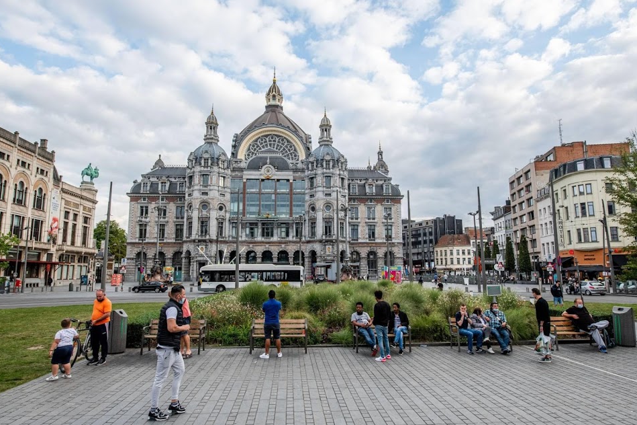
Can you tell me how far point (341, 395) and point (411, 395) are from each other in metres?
1.38

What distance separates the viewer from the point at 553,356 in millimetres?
10979

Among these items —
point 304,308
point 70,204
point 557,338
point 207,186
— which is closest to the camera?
point 557,338

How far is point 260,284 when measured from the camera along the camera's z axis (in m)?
17.0

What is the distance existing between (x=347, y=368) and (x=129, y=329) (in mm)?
7042

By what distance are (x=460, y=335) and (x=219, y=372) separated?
286 inches

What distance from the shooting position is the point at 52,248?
50499 millimetres

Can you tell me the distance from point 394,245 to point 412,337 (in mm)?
62905

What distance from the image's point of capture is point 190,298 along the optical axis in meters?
31.7

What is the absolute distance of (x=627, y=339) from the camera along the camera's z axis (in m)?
11.9

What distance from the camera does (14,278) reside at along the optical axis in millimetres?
43676

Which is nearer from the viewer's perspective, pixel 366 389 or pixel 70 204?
pixel 366 389

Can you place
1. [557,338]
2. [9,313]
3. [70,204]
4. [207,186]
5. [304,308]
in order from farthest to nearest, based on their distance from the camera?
[207,186], [70,204], [9,313], [304,308], [557,338]

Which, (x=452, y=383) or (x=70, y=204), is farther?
(x=70, y=204)

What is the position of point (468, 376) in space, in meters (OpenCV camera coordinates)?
(3.46, 3.78, 8.94)

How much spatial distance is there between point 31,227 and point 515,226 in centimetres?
7790

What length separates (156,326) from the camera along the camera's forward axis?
11752 mm

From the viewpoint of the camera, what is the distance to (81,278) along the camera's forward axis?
155 feet

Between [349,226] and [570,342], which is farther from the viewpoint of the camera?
[349,226]

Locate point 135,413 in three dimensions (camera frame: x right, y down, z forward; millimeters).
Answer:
(-3143, 3448, 6607)

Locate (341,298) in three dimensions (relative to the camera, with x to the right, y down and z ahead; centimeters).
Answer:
(94, 355, 1609)

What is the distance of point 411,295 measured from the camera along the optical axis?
1528 centimetres

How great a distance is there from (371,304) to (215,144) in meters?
66.7
